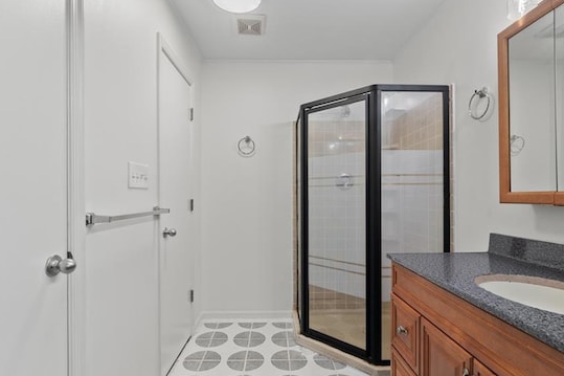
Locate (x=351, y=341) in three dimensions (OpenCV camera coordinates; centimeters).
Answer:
(48, 108, 210)

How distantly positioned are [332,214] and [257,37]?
1.54 m

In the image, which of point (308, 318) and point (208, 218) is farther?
point (208, 218)

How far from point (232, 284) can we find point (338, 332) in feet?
3.50

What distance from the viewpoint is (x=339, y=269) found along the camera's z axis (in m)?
2.34

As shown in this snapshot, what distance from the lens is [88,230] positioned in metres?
1.08

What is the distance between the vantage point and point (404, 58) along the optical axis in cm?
261

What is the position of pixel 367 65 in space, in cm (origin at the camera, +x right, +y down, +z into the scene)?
(82, -117, 287)

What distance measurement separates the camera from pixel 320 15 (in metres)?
2.13

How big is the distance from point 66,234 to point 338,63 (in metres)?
2.62

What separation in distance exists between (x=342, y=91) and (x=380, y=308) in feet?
6.31

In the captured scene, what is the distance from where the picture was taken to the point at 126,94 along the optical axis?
1379 mm

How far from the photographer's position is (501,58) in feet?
4.76

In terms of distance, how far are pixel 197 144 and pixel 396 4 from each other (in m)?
1.84

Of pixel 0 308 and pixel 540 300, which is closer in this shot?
pixel 0 308

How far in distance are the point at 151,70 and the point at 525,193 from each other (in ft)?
6.41

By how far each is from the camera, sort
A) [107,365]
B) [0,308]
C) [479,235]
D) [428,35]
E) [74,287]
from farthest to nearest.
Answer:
[428,35] > [479,235] > [107,365] > [74,287] > [0,308]

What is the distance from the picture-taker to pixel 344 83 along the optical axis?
2863mm

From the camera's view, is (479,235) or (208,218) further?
(208,218)

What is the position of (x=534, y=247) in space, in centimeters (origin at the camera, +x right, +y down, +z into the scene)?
(109, 26, 131)

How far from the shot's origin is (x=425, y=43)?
2.27 meters

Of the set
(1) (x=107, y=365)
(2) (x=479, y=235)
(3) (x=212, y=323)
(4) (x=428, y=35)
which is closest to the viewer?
(1) (x=107, y=365)

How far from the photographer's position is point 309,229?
2.42 m
